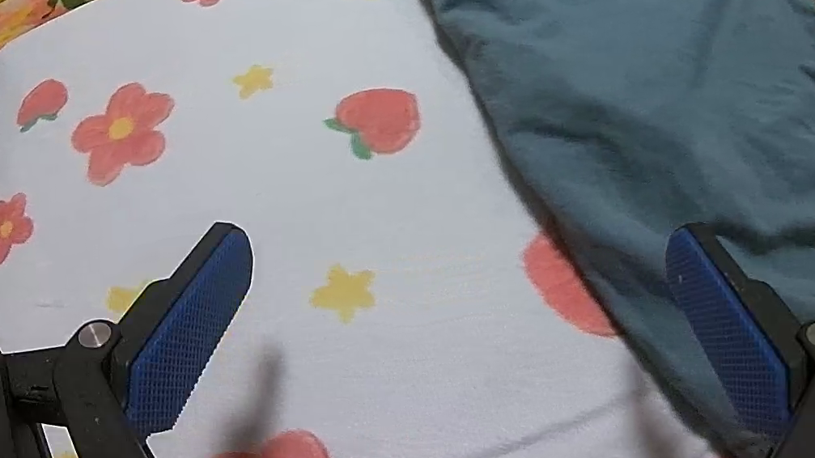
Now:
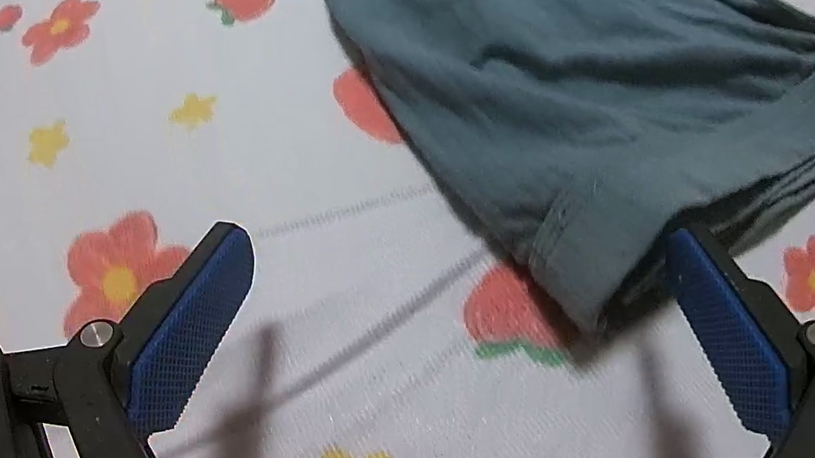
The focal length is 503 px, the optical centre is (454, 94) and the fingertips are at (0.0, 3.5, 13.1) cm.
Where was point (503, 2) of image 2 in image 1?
[689, 131]
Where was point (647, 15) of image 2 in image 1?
out of view
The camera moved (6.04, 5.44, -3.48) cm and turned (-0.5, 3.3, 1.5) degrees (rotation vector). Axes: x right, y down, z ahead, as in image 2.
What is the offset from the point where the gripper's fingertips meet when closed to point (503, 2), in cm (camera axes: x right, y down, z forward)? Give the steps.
Same point in image 1: (689, 131)
Lens distortion: too large to triangulate
Depth ≈ 19.5 cm
Right of the camera = (x - centre x) × depth / focal length = (503 - 454) × 19.5 / 503 = 1.9 cm
Down from the camera = (y - centre y) × depth / focal length = (2 - 94) × 19.5 / 503 = -3.6 cm
From the fingertips = (right, down, depth) - fingertips = (1.9, -3.6, 19.5) - (0.0, 3.5, 13.1) = (1.9, -7.1, 6.4) cm
Between the fingers? no
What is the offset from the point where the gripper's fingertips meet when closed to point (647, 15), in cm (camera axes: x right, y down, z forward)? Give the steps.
Same point in image 1: out of view, so can't triangulate
Depth ≈ 19.7 cm
Right of the camera ≈ 8.0 cm
Down from the camera ≈ -3.3 cm
From the fingertips = (right, down, depth) - fingertips = (8.0, -3.3, 19.7) - (0.0, 3.5, 13.1) = (8.0, -6.8, 6.6) cm
Between the fingers? no
